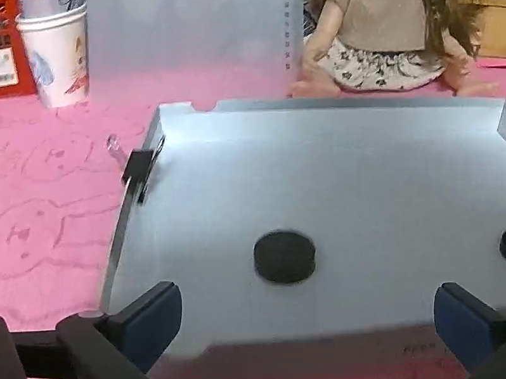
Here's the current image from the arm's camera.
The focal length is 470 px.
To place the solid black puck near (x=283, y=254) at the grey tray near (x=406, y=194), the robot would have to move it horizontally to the right in the image.
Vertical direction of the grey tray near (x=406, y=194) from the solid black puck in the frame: up
